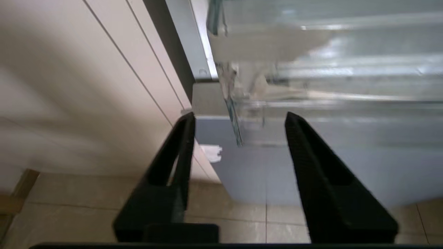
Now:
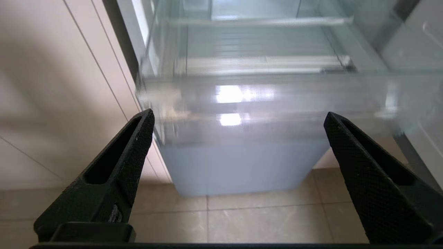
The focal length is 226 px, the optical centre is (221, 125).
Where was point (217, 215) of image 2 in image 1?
[278, 230]
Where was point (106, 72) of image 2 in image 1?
[139, 66]
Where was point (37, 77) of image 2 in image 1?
[49, 74]
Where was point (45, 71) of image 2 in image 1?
[56, 66]
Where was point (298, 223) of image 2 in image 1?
out of view
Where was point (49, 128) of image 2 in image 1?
[83, 129]
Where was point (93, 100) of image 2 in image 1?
[127, 102]
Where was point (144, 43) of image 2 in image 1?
[198, 17]
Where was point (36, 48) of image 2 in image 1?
[31, 33]
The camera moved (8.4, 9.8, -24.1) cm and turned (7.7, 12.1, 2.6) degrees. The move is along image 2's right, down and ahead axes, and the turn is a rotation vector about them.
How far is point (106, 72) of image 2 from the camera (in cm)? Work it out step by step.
Match in image 1: (139, 66)
Lens distortion: small
Without the rotation = (139, 66) rotated by (-7.7, -12.1, -2.6) degrees = (80, 98)
Shift in x = 80 - 106 = -26 px
Pixels from centre = 80 - 221 = -141 px
Depth = (focal length * move right - pixels from centre * move ahead) / shift = (226 * 8.4 - (-141) * (-24.1)) / (-26) = (1898.4 - 3398.1) / (-26) = -1499.7 / (-26) = 57.7 cm
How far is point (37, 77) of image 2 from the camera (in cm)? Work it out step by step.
Match in image 1: (49, 74)
Lens distortion: small
Without the rotation = (49, 74) rotated by (-7.7, -12.1, -2.6) degrees = (-39, 108)
Shift in x = -39 - 37 = -76 px
Pixels from centre = -39 - 221 = -260 px
Depth = (focal length * move right - pixels from centre * move ahead) / shift = (226 * 8.4 - (-260) * (-24.1)) / (-76) = (1898.4 - 6266) / (-76) = -4367.6 / (-76) = 57.5 cm
